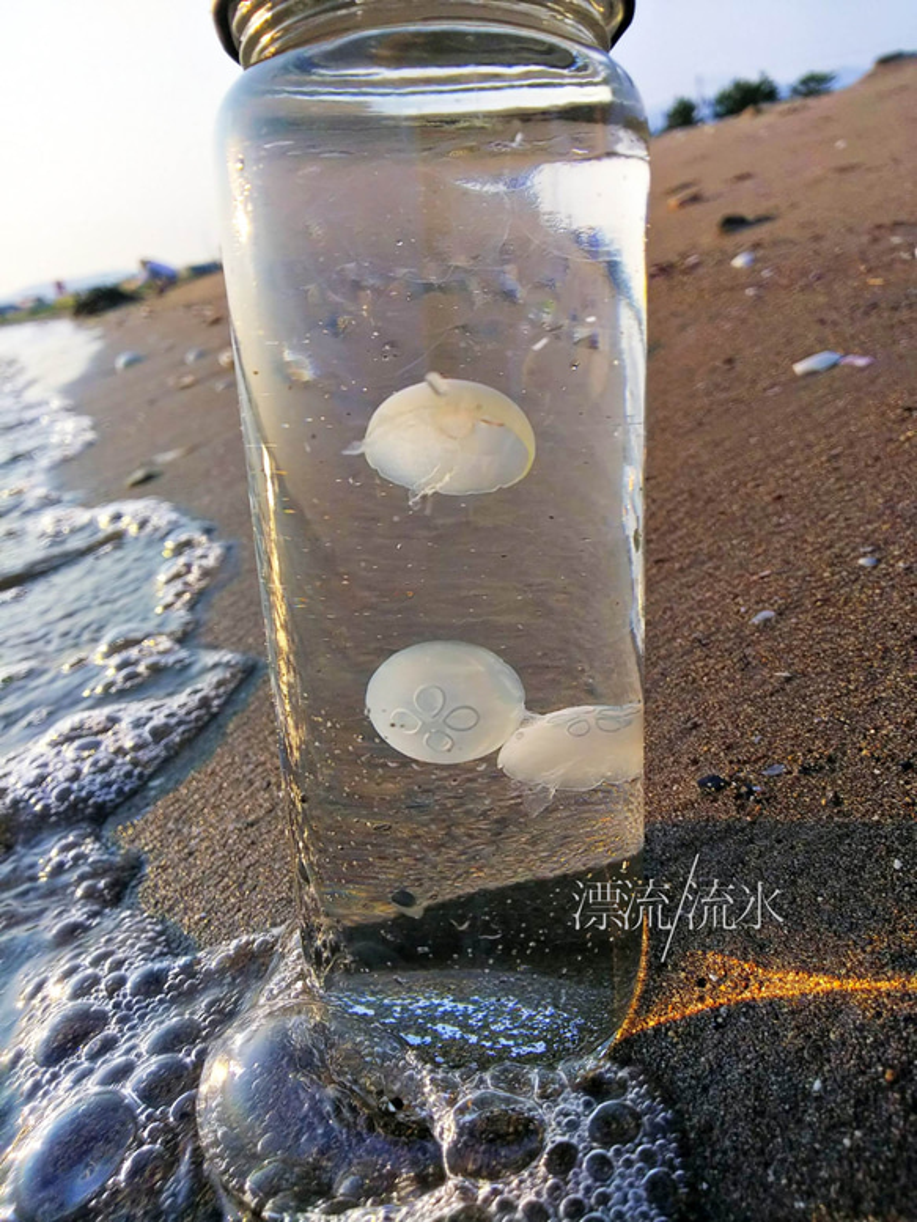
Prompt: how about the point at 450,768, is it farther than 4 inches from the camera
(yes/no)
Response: Yes

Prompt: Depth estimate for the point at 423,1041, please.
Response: ~8.7 inches

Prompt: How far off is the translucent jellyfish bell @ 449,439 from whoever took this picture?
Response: ~7.8 inches

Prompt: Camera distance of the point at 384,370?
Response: ~7.8 inches

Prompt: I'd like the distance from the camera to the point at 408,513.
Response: ~8.0 inches

